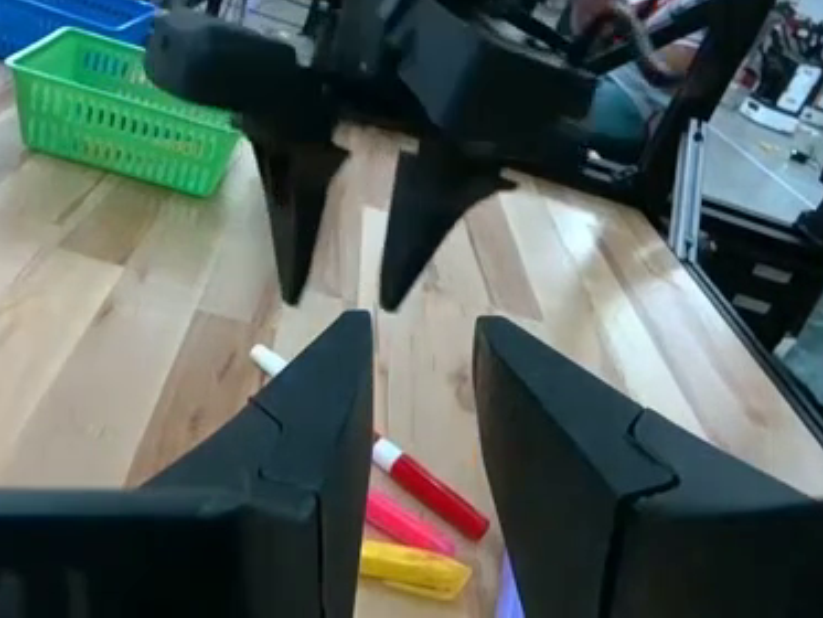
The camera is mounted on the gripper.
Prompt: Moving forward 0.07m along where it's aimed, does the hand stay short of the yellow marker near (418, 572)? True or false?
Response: true

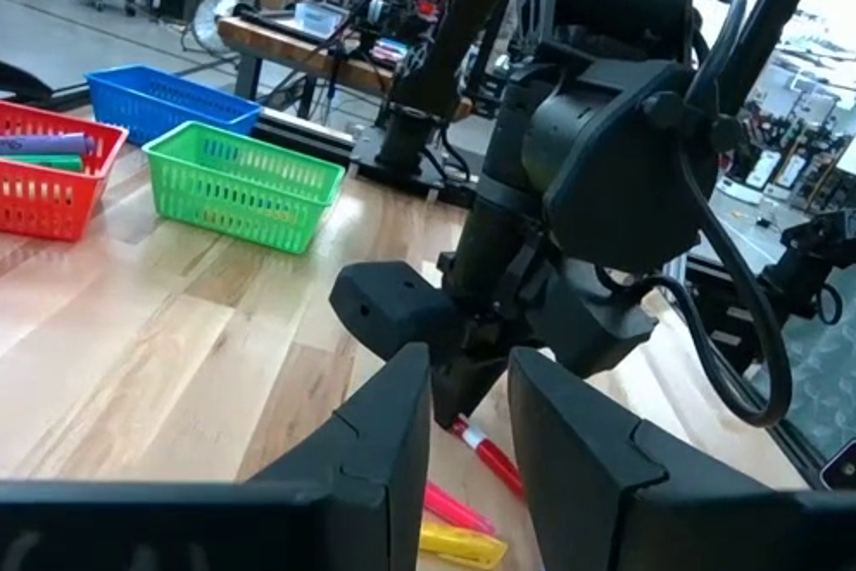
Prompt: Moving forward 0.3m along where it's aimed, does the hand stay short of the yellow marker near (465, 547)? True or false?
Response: false

